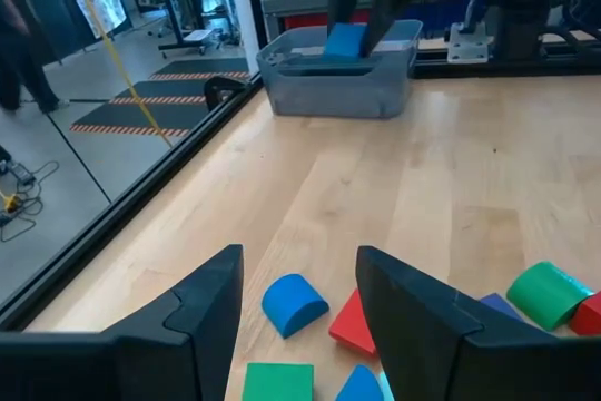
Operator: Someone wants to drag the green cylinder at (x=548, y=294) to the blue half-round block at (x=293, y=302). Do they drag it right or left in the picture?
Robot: left
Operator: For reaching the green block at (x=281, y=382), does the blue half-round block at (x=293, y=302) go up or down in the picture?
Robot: down
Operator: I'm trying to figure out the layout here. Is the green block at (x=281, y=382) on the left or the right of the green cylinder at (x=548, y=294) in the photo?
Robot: left
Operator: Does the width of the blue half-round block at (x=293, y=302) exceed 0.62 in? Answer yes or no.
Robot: yes
